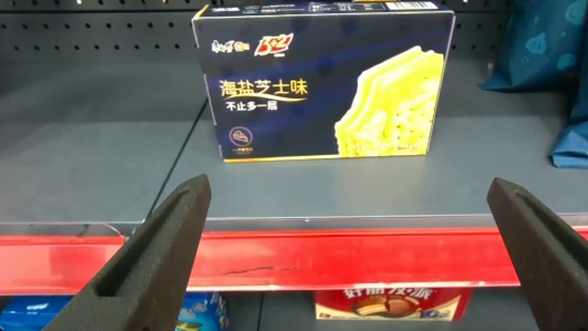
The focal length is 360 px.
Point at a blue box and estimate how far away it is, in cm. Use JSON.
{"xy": [327, 82], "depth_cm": 28.3}
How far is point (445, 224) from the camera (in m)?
0.258
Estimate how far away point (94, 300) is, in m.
0.073
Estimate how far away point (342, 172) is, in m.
0.302
